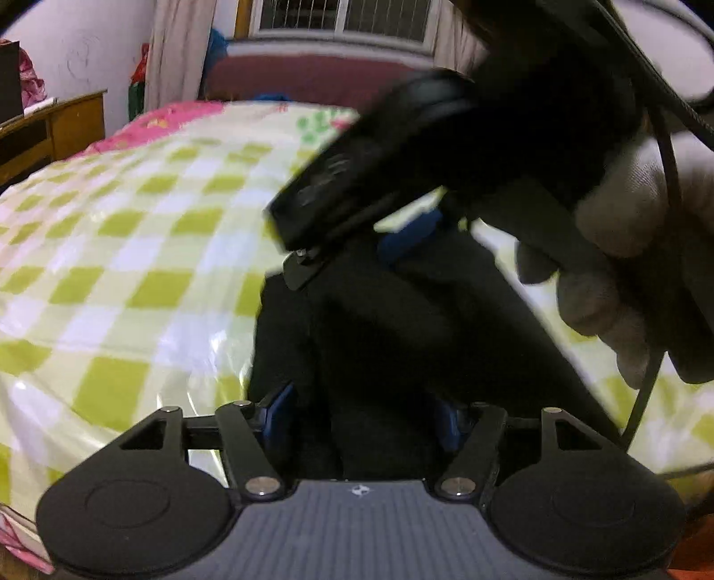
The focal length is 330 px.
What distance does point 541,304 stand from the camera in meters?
0.334

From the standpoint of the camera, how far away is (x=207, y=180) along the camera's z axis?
16.56 inches

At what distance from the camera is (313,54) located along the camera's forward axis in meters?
1.743

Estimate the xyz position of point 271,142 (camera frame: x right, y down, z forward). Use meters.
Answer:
(-0.187, -0.358, 0.629)

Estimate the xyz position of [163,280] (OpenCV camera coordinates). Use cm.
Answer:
(-17.7, -2.8, 26.4)

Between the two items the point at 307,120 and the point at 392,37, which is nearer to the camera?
the point at 307,120

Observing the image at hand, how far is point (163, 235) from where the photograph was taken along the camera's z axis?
315 mm

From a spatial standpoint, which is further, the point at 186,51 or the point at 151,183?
the point at 186,51

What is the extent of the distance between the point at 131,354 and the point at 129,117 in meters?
2.570

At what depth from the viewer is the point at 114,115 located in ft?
5.030

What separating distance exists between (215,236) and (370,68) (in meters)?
2.122

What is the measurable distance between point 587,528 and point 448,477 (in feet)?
0.106

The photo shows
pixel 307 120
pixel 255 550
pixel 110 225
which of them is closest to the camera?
pixel 255 550

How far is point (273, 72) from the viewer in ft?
5.750

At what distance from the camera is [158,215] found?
343 millimetres

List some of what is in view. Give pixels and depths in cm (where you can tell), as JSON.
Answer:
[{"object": "barred window", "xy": [343, 19]}, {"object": "glossy green-and-white checked plastic sheet", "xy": [133, 249], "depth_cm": 29.1}]

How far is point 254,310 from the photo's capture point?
0.828ft

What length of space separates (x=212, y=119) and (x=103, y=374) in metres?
0.959
